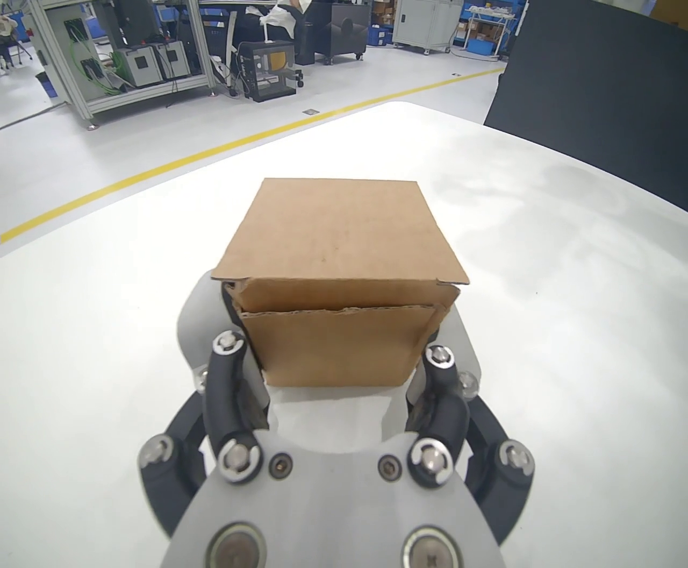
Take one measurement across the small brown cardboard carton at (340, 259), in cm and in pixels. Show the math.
Actual span ≈ 11.3 cm
Opposite edges: (340, 179), (340, 386)
Span in the image = 386 - 179 = 207 px
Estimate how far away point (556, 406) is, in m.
0.14
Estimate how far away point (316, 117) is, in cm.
217.9
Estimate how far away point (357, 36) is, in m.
3.41
